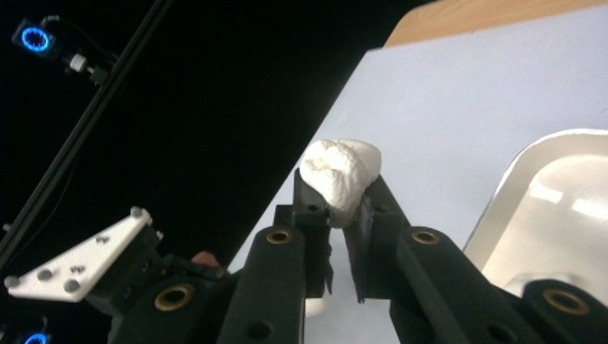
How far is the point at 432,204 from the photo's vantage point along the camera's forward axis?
269 mm

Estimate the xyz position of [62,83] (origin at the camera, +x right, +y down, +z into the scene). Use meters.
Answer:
(-0.677, -0.247, 0.868)

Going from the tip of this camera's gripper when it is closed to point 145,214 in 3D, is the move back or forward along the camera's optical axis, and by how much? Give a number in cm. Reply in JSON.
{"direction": "forward", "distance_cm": 8.8}

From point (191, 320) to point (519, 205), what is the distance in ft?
0.75

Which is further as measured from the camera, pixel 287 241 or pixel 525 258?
pixel 525 258

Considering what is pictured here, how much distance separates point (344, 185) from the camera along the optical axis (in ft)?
0.29

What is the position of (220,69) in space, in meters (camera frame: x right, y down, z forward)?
(-0.260, -0.319, 0.971)

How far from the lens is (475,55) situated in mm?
320

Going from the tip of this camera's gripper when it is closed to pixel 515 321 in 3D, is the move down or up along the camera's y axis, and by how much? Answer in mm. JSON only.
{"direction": "down", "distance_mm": 17}

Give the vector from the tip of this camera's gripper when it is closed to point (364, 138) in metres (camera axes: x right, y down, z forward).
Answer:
(0.069, -0.049, 0.285)

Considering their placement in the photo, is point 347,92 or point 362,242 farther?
point 347,92

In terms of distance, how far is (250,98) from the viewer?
1.01m

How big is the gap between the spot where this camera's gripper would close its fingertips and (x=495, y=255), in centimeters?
16.0

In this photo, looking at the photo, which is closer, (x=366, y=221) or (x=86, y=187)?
(x=366, y=221)

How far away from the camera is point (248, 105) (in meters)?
1.02

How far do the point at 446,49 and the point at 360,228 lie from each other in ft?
1.15

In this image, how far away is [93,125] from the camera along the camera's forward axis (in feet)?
2.97

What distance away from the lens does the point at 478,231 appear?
0.21m

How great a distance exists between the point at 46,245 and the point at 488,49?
1207 millimetres

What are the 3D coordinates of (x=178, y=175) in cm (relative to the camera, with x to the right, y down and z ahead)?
(-40.4, 1.3, 100.6)

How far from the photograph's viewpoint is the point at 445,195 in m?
0.26

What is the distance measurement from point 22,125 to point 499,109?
112.0 centimetres

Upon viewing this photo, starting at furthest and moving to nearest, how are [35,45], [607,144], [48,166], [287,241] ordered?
[48,166] → [35,45] → [607,144] → [287,241]

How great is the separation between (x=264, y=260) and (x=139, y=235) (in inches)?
6.73

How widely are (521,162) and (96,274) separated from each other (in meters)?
0.27

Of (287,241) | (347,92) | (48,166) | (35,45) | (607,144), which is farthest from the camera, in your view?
(48,166)

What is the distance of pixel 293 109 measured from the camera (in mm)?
1060
